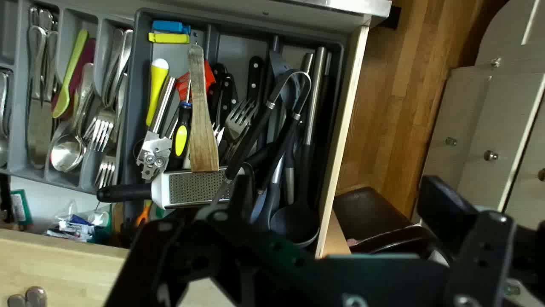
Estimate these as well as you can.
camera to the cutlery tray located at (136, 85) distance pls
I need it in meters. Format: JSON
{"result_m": 0.522}
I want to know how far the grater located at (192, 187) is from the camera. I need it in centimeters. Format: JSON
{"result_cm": 53.6}
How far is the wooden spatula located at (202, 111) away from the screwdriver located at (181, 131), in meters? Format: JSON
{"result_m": 0.048}
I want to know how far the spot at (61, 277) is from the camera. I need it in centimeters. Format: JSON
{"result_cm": 42.6}
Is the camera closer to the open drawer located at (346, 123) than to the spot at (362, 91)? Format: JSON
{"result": true}
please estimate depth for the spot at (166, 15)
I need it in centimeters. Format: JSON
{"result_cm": 50.4}
